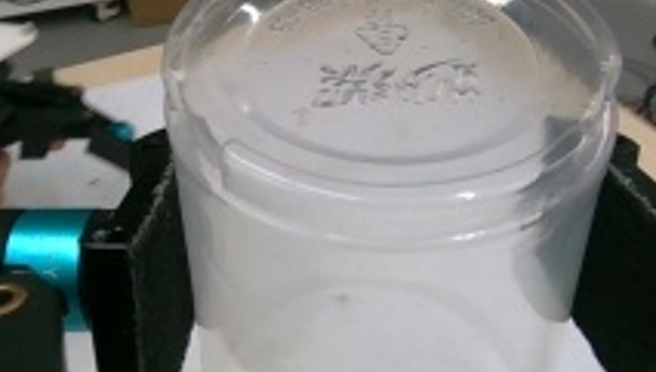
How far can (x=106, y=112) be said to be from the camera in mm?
552

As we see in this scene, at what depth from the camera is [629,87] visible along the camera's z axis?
1.762 metres

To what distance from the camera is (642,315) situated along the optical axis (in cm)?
8.2

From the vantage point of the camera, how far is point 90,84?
59.7 centimetres

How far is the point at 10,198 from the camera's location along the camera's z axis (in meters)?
0.471

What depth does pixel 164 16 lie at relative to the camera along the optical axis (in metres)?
1.979

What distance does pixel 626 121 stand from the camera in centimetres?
56.8

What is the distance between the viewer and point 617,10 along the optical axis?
6.836 feet
